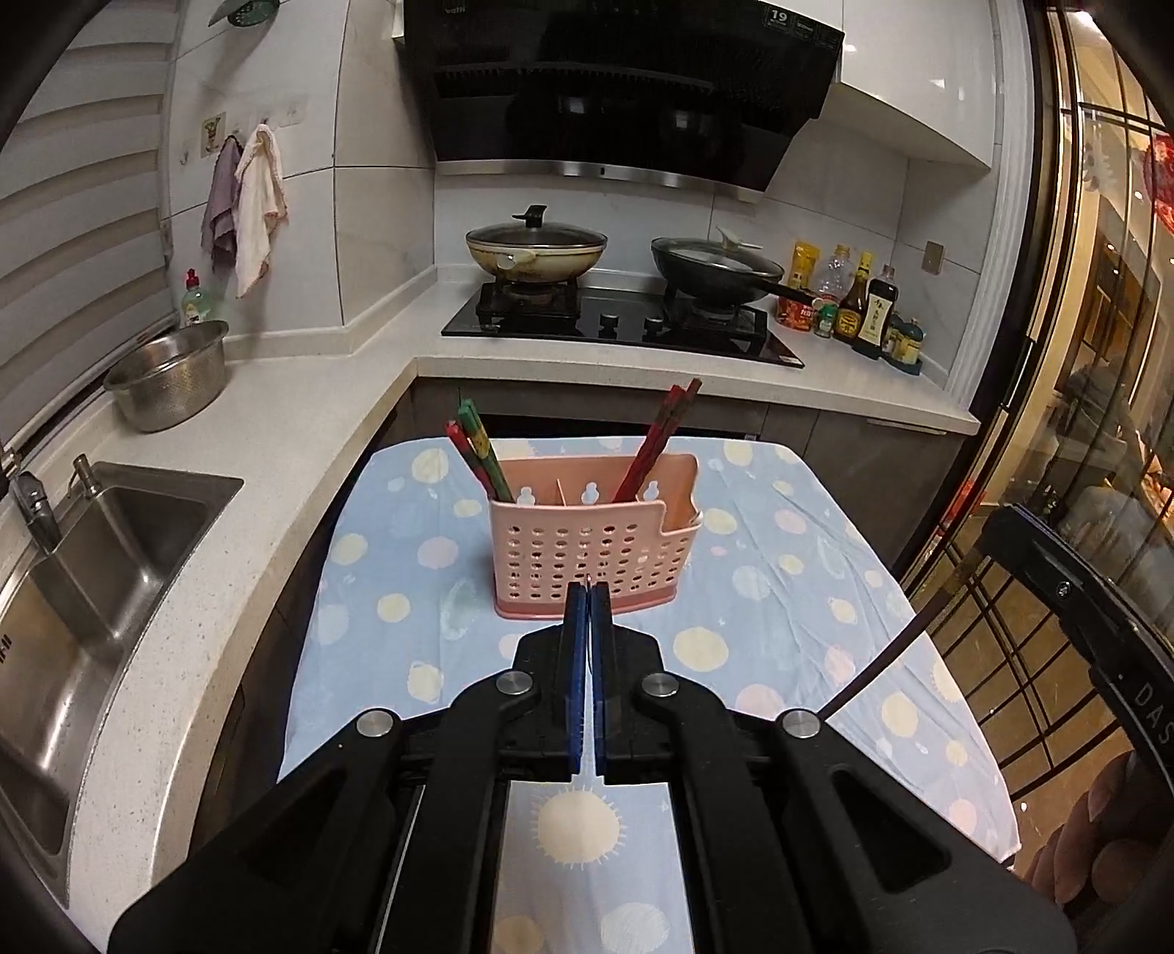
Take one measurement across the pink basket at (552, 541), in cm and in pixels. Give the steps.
Real span ≈ 17.7 cm
Edge pixels: (492, 541), (698, 529)
Span in pixels = √((698 − 492)² + (541 − 529)²) = 206 px
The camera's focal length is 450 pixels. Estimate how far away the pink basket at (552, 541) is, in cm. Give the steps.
Distance = focal length × real span ÷ span in pixels = 450 × 17.7 ÷ 206 = 38.7 cm
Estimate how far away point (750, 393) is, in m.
0.802
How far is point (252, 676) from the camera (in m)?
0.306
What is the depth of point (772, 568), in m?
0.498
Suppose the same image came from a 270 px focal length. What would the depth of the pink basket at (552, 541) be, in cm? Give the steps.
Distance = focal length × real span ÷ span in pixels = 270 × 17.7 ÷ 206 = 23.2 cm
